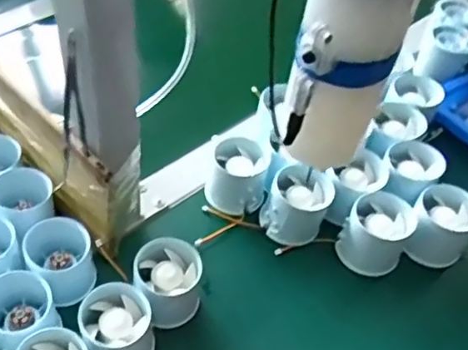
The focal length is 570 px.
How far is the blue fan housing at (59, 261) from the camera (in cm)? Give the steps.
Edge pixels: (59, 216), (59, 307)
Actual size ≈ 7.4 cm
Size in pixels = 307 - 216 = 91 px
Distance = focal length · actual size / size in pixels = 570 · 7.4 / 91 = 46.4 cm
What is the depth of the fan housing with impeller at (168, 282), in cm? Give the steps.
Edge pixels: (168, 237), (168, 329)
Actual size ≈ 7.3 cm
Size in pixels = 329 - 237 = 92 px
Distance = focal length · actual size / size in pixels = 570 · 7.3 / 92 = 45.2 cm
